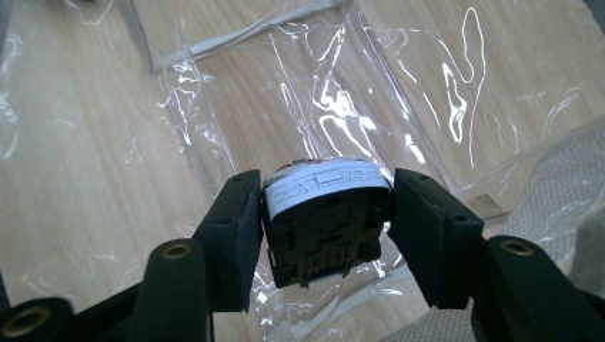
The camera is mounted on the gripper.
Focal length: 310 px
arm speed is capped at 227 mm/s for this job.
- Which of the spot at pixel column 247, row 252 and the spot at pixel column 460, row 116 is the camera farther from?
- the spot at pixel column 460, row 116
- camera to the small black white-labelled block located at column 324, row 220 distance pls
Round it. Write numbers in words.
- four inches
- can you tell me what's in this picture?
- a black gripper is holding a small black object with a white strip along its edge, above clear plastic packaging on a light wood-look surface, with some bubble-wrap-like material at the right.
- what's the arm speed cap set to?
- 227 mm/s
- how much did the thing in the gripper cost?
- i can't tell its price from the photo.
